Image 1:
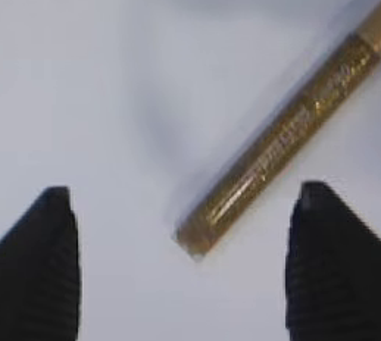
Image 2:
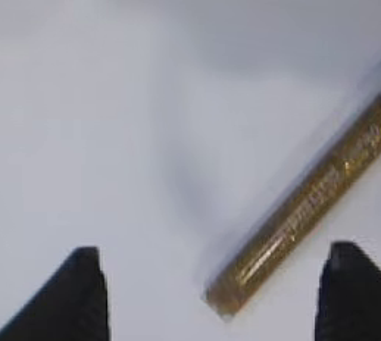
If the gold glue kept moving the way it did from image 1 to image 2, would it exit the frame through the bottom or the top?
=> The bottom
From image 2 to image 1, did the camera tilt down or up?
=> Down
